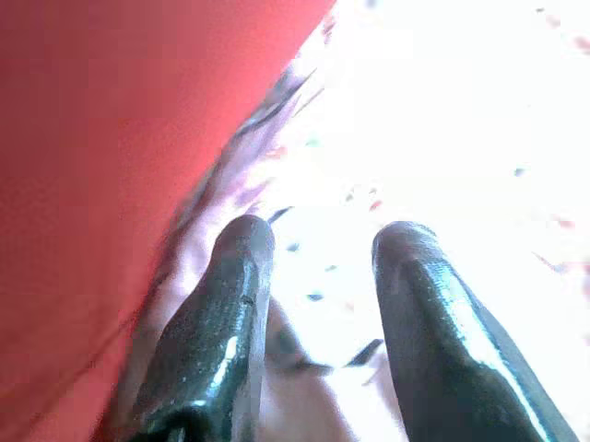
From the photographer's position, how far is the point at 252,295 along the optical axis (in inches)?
2.62

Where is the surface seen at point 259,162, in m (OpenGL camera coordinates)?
(-0.047, 0.068, -0.437)

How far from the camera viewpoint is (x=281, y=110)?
0.507 m

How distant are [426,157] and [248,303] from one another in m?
0.404

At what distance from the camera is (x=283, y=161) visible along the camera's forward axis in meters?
0.424

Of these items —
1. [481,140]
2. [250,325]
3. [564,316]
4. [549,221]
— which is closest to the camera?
[250,325]

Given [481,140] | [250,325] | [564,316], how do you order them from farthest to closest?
[481,140] → [564,316] → [250,325]

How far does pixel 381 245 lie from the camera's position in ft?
0.306

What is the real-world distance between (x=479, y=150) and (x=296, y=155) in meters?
0.219

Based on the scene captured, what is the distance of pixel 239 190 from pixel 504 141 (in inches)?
12.87

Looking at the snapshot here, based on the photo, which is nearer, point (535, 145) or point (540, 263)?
point (540, 263)

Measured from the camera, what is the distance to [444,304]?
2.45 inches

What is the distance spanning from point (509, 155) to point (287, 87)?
305 mm

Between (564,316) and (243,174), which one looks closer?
(564,316)

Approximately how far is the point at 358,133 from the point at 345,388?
0.280 meters

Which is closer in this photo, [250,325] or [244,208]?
[250,325]

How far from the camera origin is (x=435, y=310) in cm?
6.2

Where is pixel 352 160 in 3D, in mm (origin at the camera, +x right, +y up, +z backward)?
(58, 66, -412)

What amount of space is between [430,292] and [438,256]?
0.44 inches

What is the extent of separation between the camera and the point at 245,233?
88mm

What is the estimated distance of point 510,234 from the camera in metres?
0.364

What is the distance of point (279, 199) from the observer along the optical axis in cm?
37.8

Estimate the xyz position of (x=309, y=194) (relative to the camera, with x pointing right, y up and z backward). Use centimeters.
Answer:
(1.0, 2.6, -37.8)
